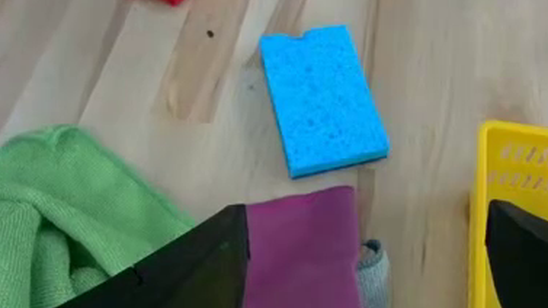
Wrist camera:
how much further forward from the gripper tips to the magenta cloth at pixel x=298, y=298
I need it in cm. Close to 7.2 centimeters.
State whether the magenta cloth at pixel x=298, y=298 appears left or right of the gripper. Left, no doubt.
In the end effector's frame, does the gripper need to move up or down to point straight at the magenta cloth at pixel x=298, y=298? The gripper should go down.
